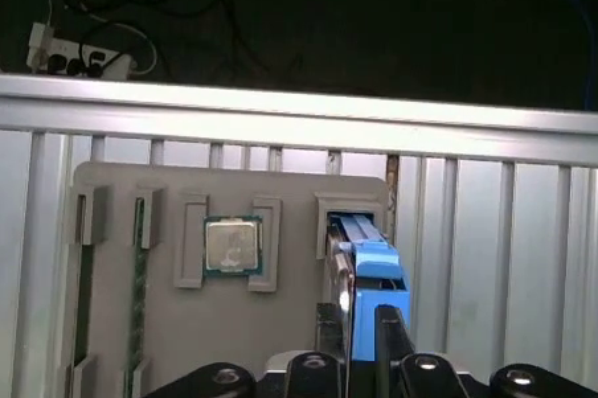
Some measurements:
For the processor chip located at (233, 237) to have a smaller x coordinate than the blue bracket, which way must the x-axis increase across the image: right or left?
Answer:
right
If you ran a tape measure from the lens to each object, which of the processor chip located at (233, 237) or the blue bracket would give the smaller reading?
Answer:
the blue bracket
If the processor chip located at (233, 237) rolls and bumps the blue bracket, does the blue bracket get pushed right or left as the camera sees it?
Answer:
right
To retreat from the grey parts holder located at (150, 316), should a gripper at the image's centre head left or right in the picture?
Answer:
right
